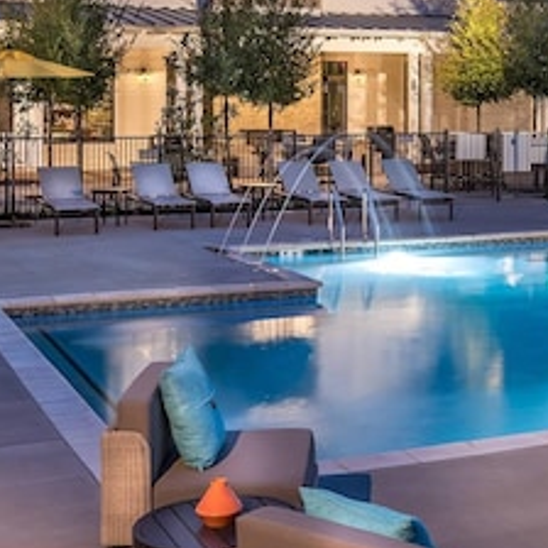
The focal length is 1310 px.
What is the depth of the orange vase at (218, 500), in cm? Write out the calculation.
Opposite edges: (199, 519), (235, 490)
True size ≈ 16.0 cm
Apparent size = √((235 − 199)² + (519 − 490)²) = 46 px
Distance = focal length × true size / apparent size = 1310 × 16.0 / 46 = 455.7 cm
